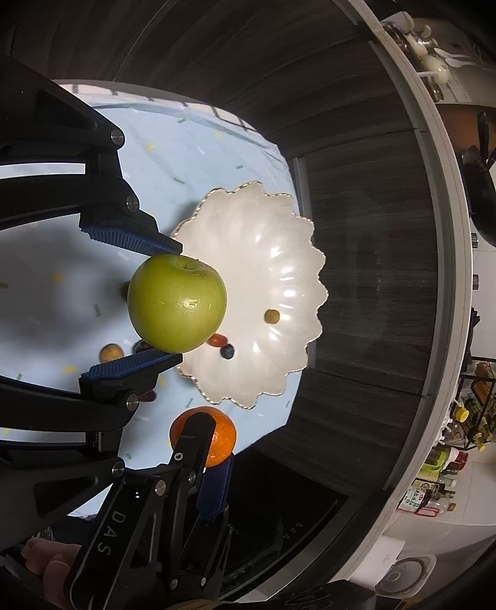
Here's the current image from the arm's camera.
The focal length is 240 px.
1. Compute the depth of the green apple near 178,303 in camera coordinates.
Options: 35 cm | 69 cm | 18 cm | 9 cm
9 cm
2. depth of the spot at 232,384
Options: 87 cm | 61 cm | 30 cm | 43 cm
30 cm
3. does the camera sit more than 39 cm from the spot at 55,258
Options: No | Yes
No
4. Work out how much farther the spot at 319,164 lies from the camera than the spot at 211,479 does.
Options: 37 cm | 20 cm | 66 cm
37 cm
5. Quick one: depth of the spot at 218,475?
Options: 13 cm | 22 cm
13 cm
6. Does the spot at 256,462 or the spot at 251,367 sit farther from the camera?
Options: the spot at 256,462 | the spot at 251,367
the spot at 256,462
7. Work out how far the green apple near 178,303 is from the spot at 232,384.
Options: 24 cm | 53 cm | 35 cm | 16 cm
24 cm
